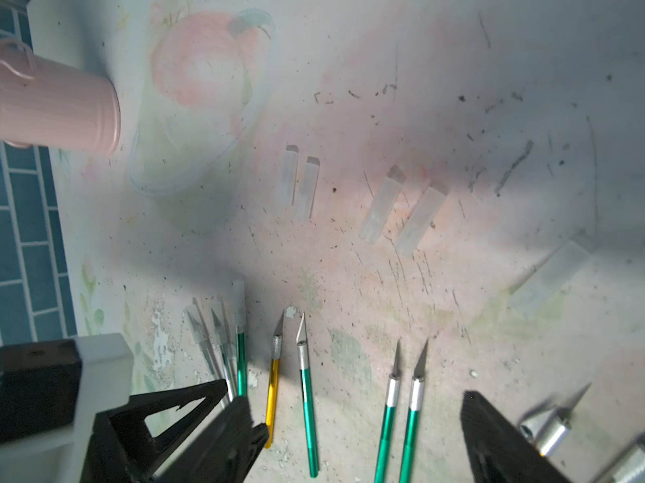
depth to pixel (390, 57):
168 mm.
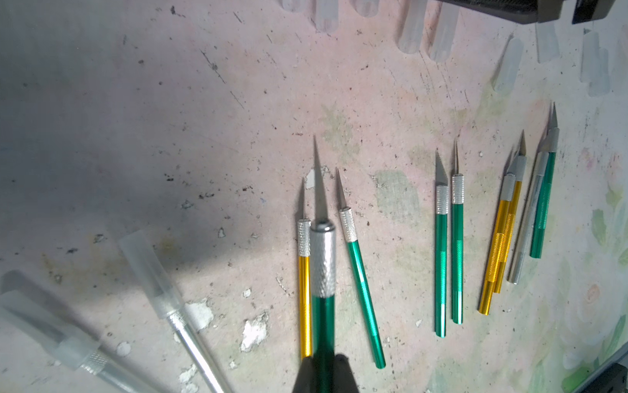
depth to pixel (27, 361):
114 mm.
